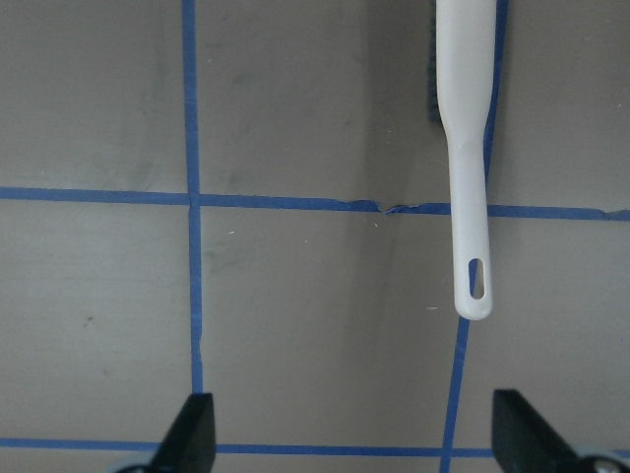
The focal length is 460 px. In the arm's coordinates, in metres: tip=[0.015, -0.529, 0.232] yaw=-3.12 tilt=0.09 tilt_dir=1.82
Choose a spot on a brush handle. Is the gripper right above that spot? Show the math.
Brush handle: at (465, 22)
Where the gripper would land: (325, 255)
Offset right in the image ≈ 0.092 m
Offset up in the image ≈ 0.169 m
Image right, in the arm's axes = (cos(yaw), sin(yaw)) = (cos(-3.12), sin(-3.12)) = (-1.000, -0.022)
Image up, in the arm's axes = (-sin(yaw), cos(yaw)) = (0.022, -1.000)
Move = offset right · image right + offset up · image up = 0.092 · (-1.000, -0.022) + 0.169 · (0.022, -1.000) = (-0.088, -0.171) m
New position = tip + move = (0.015, -0.529) + (-0.088, -0.171) = (-0.073, -0.700) m
Distance to move = √((-0.088)² + (-0.171)²) = 0.192 m
Lined up (within 0.02 m)? 0.192 ≥ 0.02, so no
